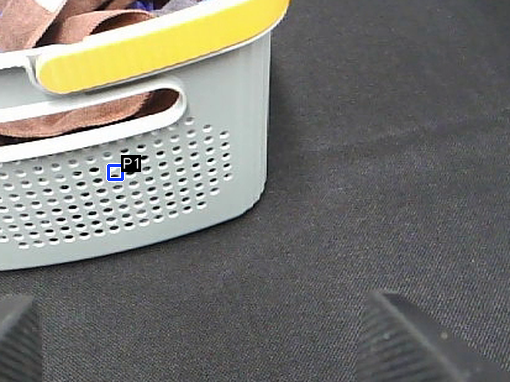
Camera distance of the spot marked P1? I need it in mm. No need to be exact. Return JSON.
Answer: {"result_mm": 376}
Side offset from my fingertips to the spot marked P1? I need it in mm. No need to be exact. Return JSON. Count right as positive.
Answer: {"right_mm": -47}
